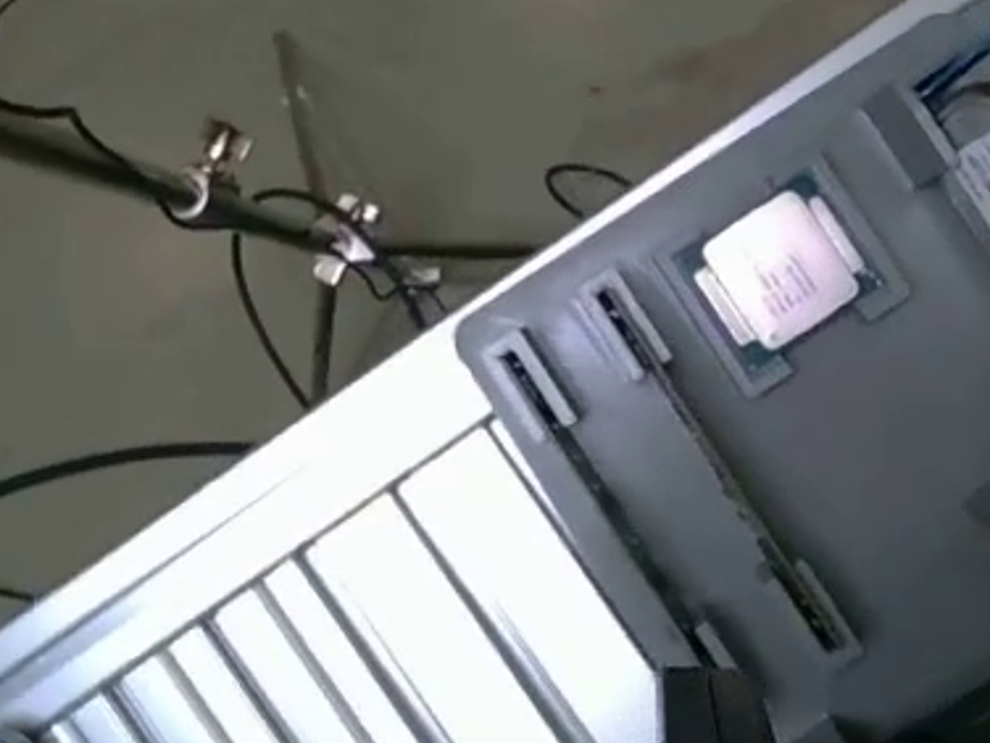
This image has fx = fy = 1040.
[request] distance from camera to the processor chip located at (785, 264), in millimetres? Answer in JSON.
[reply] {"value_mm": 338}
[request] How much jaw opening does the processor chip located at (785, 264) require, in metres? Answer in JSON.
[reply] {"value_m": 0.049}
